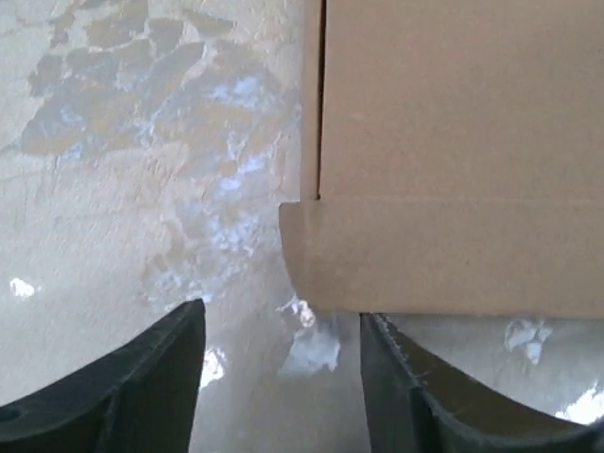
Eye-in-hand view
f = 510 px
Q: Does this frame include the box?
A: yes
Q: Tell me how far into the scene the surface at (371, 212) sits, measured from the camera. Use centimeters. Just the number.
A: 13.6
Q: Distance of the surface at (253, 435) from the lens (centimeters)? Just the number.
A: 16.2
